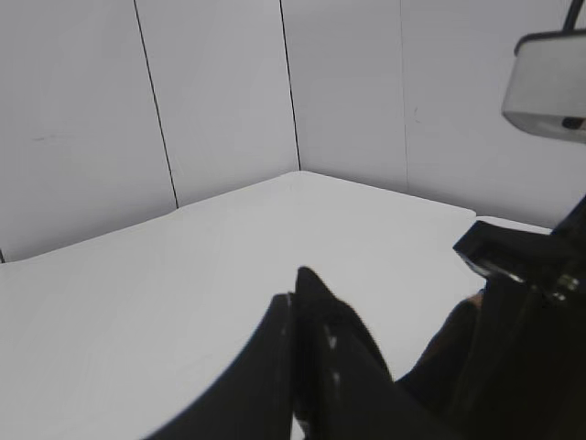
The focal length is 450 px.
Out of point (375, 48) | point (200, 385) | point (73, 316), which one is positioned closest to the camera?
point (200, 385)

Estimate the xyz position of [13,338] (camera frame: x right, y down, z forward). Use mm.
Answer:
(-371, 172, 594)

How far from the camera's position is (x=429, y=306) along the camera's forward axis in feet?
1.74

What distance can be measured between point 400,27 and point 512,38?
213 millimetres

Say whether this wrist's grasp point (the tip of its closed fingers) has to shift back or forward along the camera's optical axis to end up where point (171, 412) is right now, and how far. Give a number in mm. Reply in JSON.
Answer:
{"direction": "forward", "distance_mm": 308}

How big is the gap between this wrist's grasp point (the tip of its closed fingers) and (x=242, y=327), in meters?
0.44

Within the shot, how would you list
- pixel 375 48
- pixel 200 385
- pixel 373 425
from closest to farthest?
pixel 373 425
pixel 200 385
pixel 375 48

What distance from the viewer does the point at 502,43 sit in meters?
0.69

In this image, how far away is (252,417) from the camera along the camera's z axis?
6.6 centimetres

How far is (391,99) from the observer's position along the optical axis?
2.916 feet

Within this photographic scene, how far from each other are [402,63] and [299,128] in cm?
35.6

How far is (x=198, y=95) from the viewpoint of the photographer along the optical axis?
971 millimetres

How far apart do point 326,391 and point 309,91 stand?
103.9 cm

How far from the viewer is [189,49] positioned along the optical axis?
3.086 ft

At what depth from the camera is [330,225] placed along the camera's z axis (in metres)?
0.81

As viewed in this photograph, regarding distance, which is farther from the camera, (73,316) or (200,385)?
(73,316)

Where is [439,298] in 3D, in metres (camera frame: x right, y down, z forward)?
(0.172, 0.109, 0.543)

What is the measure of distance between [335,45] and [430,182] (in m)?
0.36

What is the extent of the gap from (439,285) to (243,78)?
672mm

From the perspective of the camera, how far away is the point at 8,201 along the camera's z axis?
0.81 m

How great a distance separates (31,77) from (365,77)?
62.1 centimetres

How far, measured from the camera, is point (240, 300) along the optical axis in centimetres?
60.4

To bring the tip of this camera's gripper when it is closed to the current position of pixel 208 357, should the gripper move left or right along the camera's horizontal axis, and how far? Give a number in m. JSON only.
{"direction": "left", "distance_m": 0.099}

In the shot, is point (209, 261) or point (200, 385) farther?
point (209, 261)

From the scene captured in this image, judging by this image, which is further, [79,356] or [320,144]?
[320,144]

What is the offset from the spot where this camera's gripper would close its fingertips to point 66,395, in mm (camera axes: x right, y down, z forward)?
(-240, 163, 351)

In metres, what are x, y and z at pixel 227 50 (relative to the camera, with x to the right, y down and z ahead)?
(-0.150, -0.343, 0.989)
